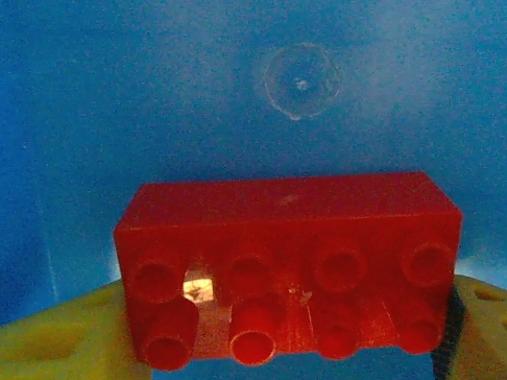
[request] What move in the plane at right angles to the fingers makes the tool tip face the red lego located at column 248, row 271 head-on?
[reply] Left by 8 mm, up by 20 mm.
